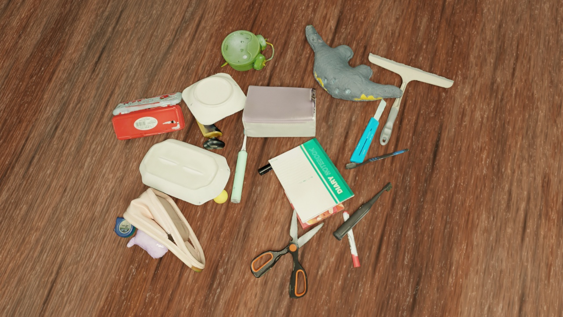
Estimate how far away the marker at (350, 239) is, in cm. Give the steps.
Edges: (345, 210), (357, 267)
True size across the line of sight ≈ 15.0 cm
Size in the image = √((357 - 345)² + (267 - 210)²) = 58 px
Focal length ≈ 400 px
Depth = focal length · true size / size in the image = 400 · 15.0 / 58 = 103.4 cm
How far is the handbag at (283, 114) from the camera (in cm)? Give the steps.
Edges: (242, 111), (315, 111)
True size across the line of sight ≈ 20.4 cm
Size in the image = 315 - 242 = 73 px
Depth = focal length · true size / size in the image = 400 · 20.4 / 73 = 111.8 cm
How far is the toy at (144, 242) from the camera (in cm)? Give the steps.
Edges: (132, 237), (163, 255)
True size across the line of sight ≈ 9.6 cm
Size in the image = √((163 - 132)² + (255 - 237)²) = 36 px
Depth = focal length · true size / size in the image = 400 · 9.6 / 36 = 106.7 cm
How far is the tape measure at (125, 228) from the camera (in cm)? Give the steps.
Edges: (116, 219), (134, 233)
True size across the line of sight ≈ 6.2 cm
Size in the image = √((134 - 116)² + (233 - 219)²) = 23 px
Depth = focal length · true size / size in the image = 400 · 6.2 / 23 = 107.8 cm
